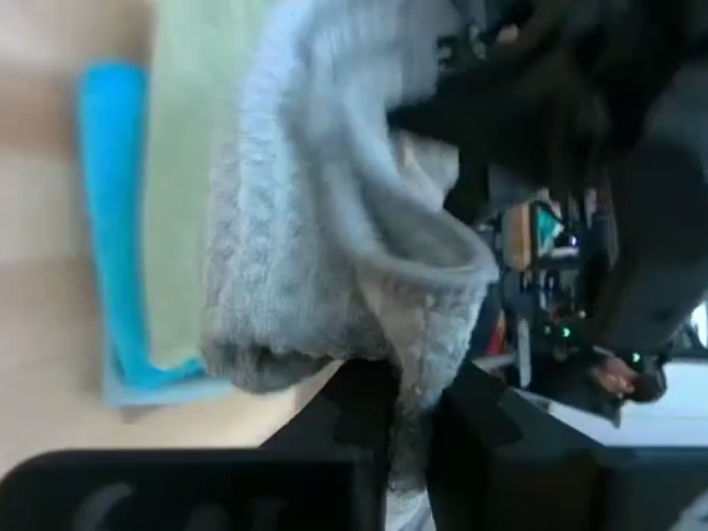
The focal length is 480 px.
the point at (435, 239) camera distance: 0.09 meters.
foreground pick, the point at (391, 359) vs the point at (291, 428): The point at (291, 428).
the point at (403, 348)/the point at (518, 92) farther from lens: The point at (518, 92).
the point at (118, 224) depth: 0.22 meters.
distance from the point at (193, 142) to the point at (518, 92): 0.14 meters.
